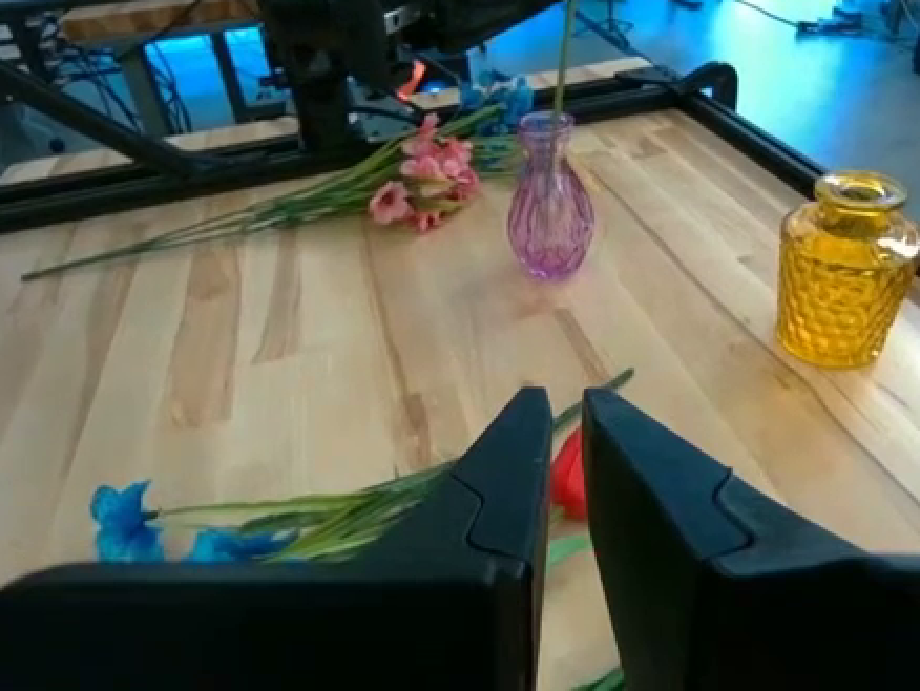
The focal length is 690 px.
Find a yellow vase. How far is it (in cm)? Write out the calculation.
Position in the image: (855, 246)
Endpoints: (848, 367), (855, 174)
Span in the image = √((855 - 848)² + (367 - 174)²) = 193 px
True span ≈ 10.7 cm
Distance = focal length × true span / span in the image = 690 × 10.7 / 193 = 38.3 cm
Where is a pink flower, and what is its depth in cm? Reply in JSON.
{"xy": [387, 206], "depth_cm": 55.4}
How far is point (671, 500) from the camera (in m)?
0.069
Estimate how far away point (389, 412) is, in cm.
39.1
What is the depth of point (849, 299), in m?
0.359
